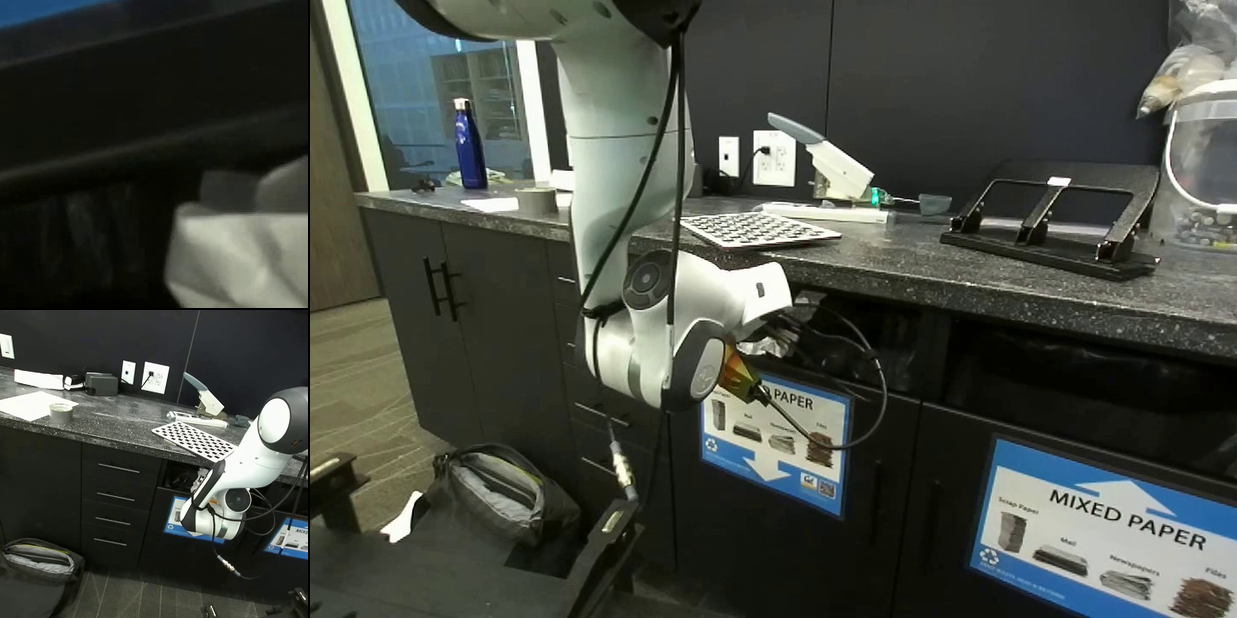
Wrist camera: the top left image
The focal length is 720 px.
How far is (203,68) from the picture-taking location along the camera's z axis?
0.113 meters

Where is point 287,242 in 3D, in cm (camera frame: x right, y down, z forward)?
(2.5, 1.7, 13.3)

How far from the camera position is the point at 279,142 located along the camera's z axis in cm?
11.3

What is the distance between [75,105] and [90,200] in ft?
1.262

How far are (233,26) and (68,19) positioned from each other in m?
0.026

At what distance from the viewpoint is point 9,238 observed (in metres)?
0.468

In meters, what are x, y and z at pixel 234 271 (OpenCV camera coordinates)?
(0.015, 0.022, 0.135)

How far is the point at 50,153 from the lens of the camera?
0.374 ft

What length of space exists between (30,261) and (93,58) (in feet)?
1.266

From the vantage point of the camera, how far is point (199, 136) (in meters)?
0.112

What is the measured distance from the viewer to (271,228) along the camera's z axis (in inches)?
5.26

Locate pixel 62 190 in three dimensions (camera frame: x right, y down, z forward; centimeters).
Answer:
(-1.6, 0.6, 12.4)

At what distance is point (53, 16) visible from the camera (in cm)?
11.9

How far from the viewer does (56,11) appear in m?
0.119

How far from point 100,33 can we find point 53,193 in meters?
0.028

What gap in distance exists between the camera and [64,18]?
118 mm
